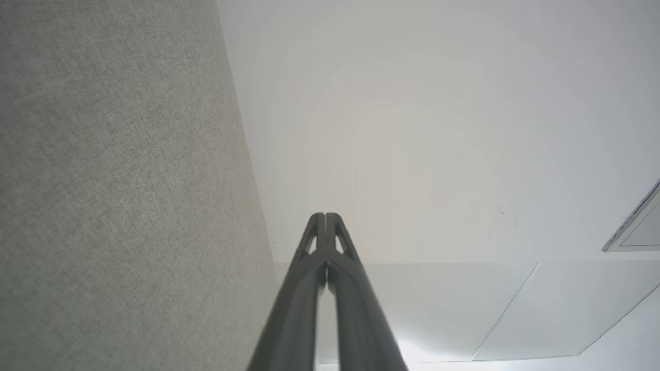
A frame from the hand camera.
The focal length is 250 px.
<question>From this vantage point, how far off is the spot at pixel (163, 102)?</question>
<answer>about 19.7 cm</answer>
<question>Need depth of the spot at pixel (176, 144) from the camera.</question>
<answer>about 21.1 cm</answer>
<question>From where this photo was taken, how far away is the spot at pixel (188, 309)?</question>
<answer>about 22.3 cm</answer>
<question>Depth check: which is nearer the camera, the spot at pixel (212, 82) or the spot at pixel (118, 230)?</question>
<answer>the spot at pixel (118, 230)</answer>
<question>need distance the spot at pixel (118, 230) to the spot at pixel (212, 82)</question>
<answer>about 18.7 cm</answer>
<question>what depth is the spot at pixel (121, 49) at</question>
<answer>about 15.8 cm</answer>
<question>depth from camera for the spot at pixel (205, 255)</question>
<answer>about 25.0 cm</answer>
